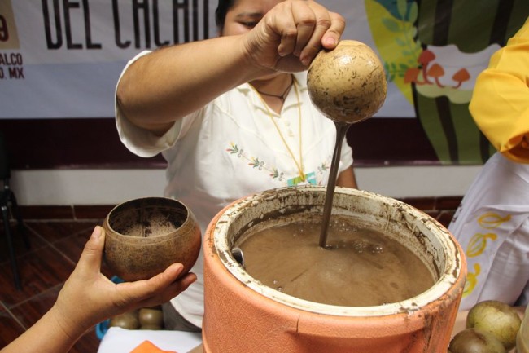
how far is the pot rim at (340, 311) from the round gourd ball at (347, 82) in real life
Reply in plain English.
The vector from the round gourd ball at (347, 82) to the pot rim at (340, 311) has a length of 293 mm.
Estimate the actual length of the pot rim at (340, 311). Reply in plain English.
Measured along its longest side, the pot rim at (340, 311) is about 315 mm.
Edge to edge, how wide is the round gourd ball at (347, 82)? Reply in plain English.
The physical width of the round gourd ball at (347, 82) comes out to 103 mm.
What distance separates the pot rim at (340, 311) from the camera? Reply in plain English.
Looking through the camera, the pot rim at (340, 311) is about 769 mm away.
